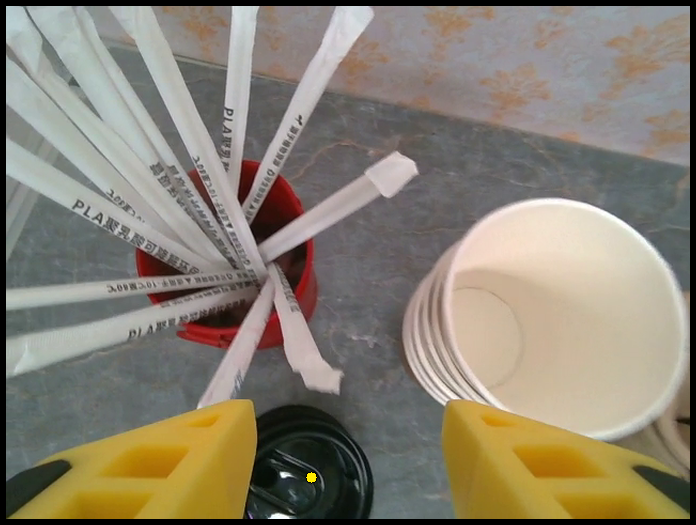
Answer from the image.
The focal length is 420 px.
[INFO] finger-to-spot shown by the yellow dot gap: 19.1 cm
